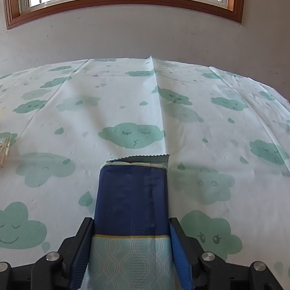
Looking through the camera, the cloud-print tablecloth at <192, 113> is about 246 mm away.
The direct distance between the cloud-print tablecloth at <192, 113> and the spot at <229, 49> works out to 1050 mm.
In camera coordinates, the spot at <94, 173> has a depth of 154 mm.
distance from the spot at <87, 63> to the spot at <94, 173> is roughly 370 mm
